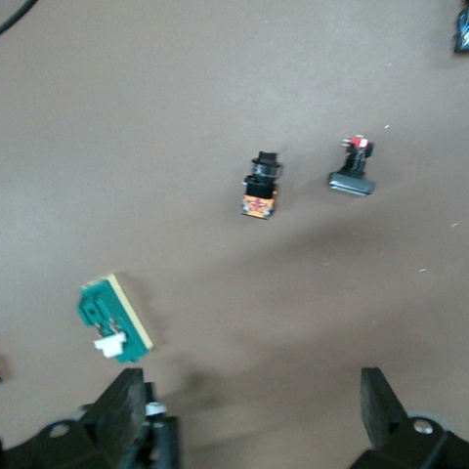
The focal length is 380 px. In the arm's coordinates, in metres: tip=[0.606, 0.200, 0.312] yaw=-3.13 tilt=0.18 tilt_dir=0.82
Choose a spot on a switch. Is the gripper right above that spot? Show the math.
Switch: pixel (114, 319)
Where the gripper would land: (297, 221)
Error right in the image ≈ -0.240 m
Error up in the image ≈ -0.128 m
Image right, in the arm's axes = (cos(yaw), sin(yaw)) = (cos(-3.13), sin(-3.13)) = (-1.000, -0.012)
Image up, in the arm's axes = (-sin(yaw), cos(yaw)) = (0.012, -1.000)
Move = error right · image right + error up · image up = -0.240 · (-1.000, -0.012) + (-0.128) · (0.012, -1.000) = (0.238, 0.131) m
Goal = tip + move = (0.606, 0.200) + (0.238, 0.131) = (0.844, 0.331) m
Distance to move = √(0.238² + 0.131²) = 0.272 m
Lined up (within 0.02 m)? 0.272 ≥ 0.02, so no
